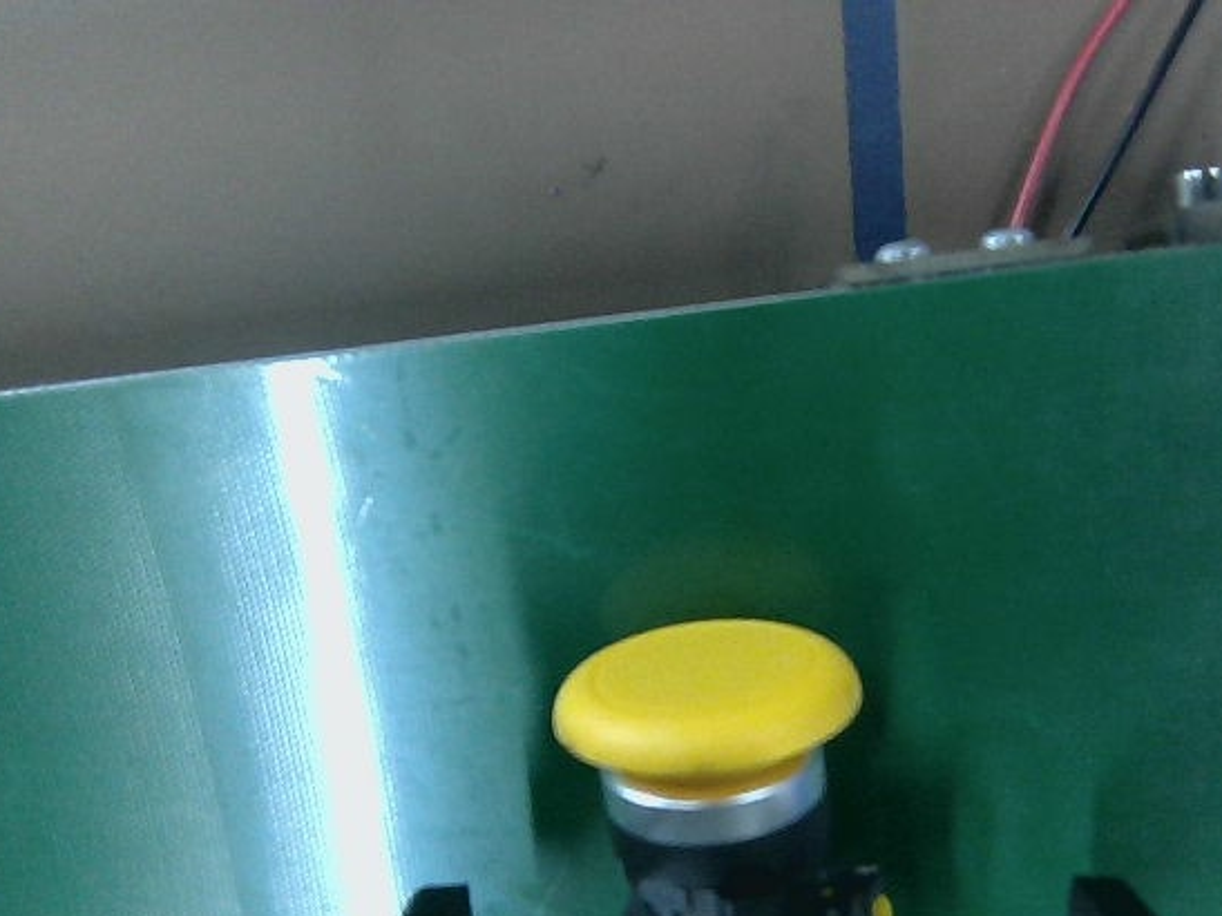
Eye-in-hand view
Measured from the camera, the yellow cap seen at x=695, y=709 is 13 cm away.
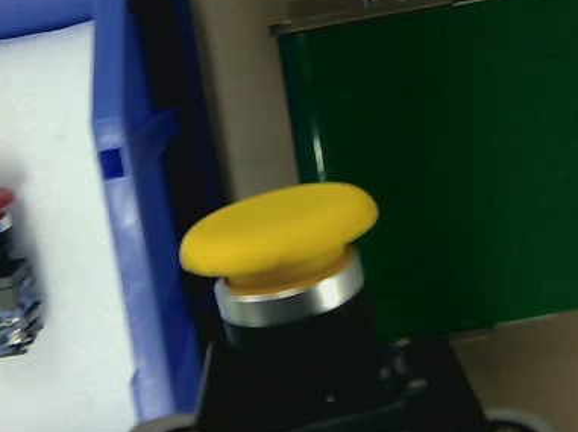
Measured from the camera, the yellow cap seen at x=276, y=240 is 14 cm away.
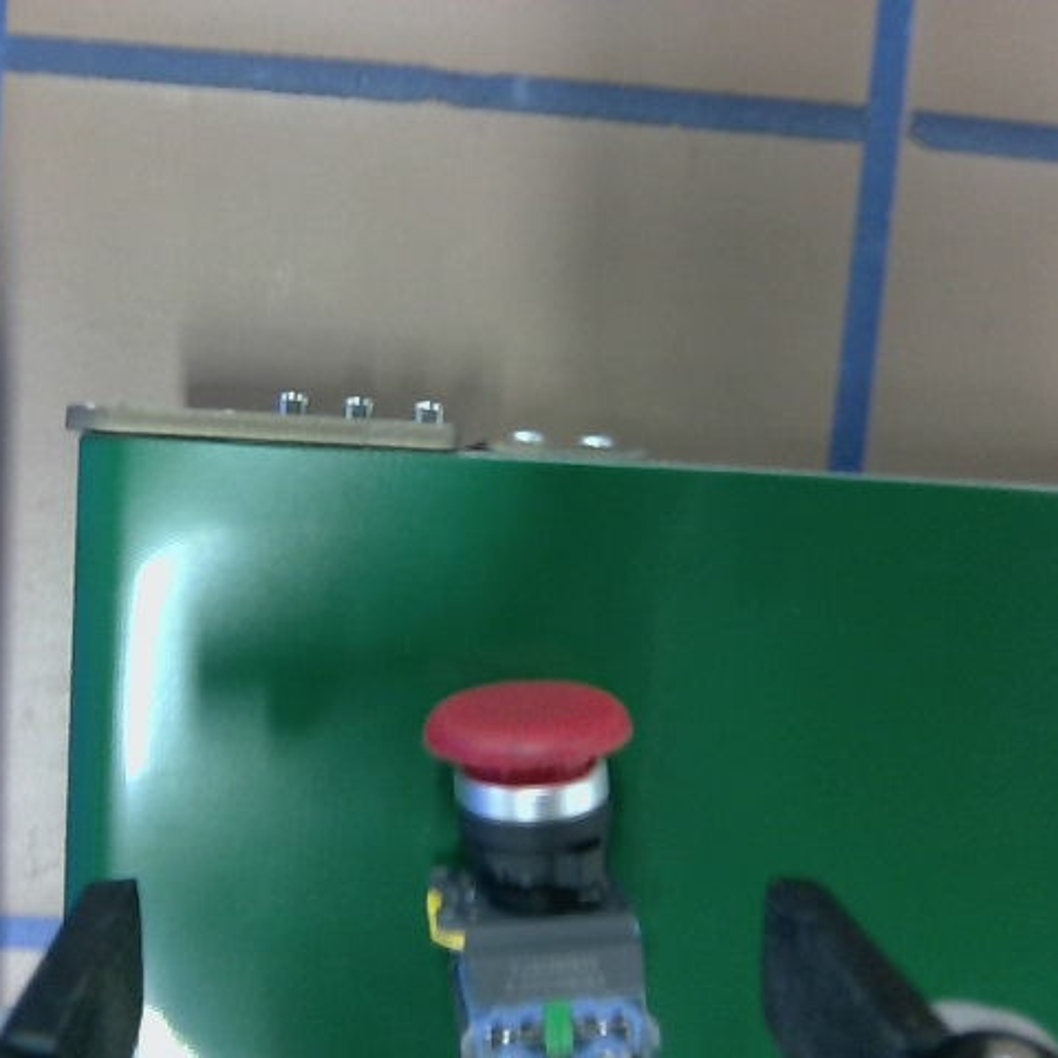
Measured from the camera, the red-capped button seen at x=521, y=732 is 21 cm away.
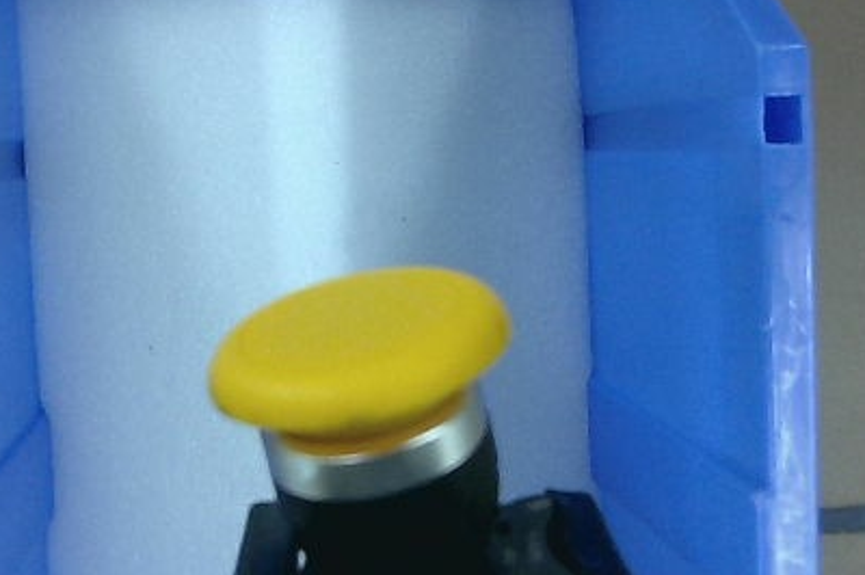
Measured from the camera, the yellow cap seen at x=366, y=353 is 14 cm away.
